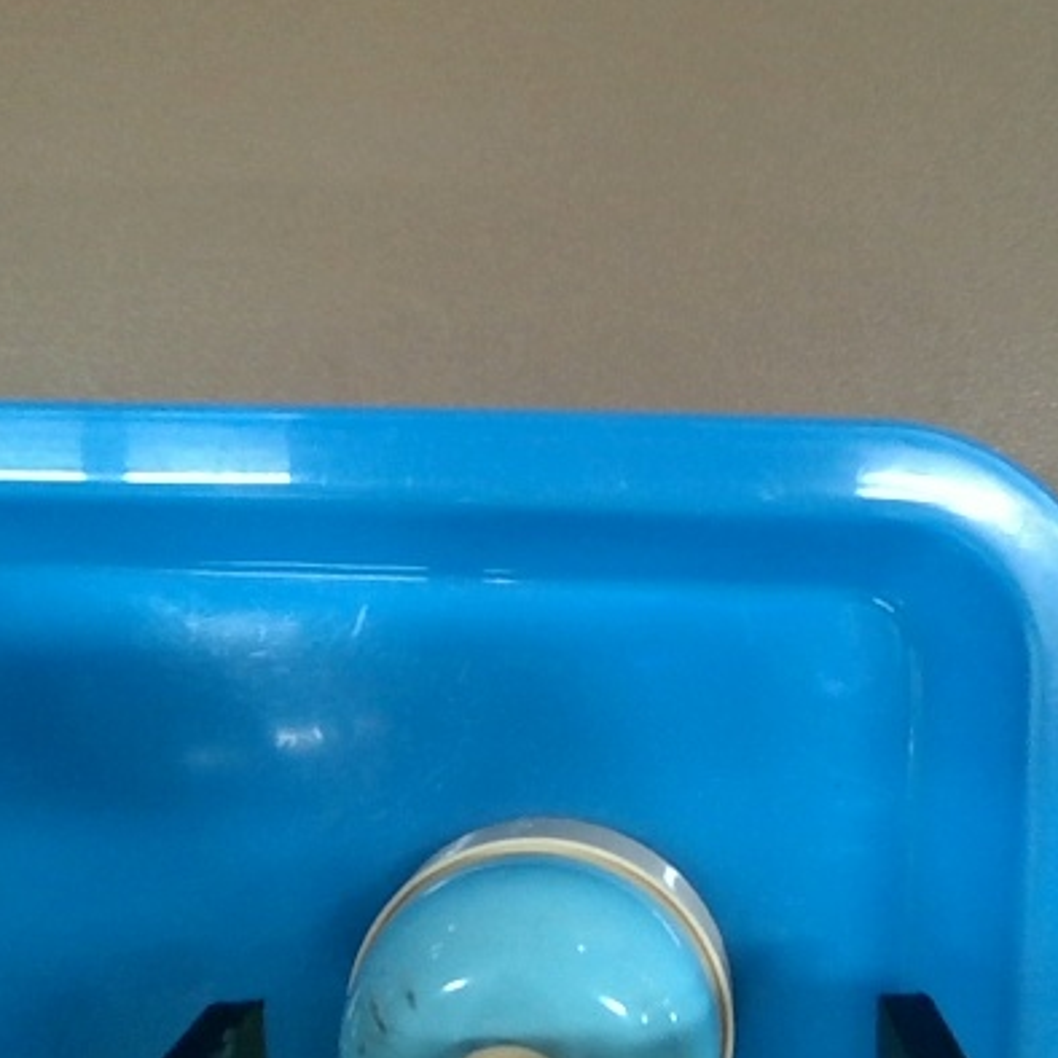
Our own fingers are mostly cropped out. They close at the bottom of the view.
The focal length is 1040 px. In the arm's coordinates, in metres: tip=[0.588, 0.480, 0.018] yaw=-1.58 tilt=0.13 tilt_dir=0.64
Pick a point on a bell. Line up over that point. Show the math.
Bell: at (538, 1035)
Where the gripper would land: (571, 1016)
Gap right in the picture ≈ -0.002 m
Gap up in the picture ≈ 0.006 m
Picture right, in the arm's axes = (cos(yaw), sin(yaw)) = (cos(-1.58), sin(-1.58)) = (-0.009, -1.000)
Picture up, in the arm's axes = (-sin(yaw), cos(yaw)) = (1.000, -0.009)
Move = gap right × picture right + gap up × picture up = -0.002 × (-0.009, -1.000) + 0.006 × (1.000, -0.009) = (0.006, 0.002) m
Target = tip + move = (0.588, 0.480) + (0.006, 0.002) = (0.594, 0.482) m
Distance to move = √(0.006² + 0.002²) = 0.006 m
Lined up before the move (within 0.02 m)? 0.006 < 0.02, so yes
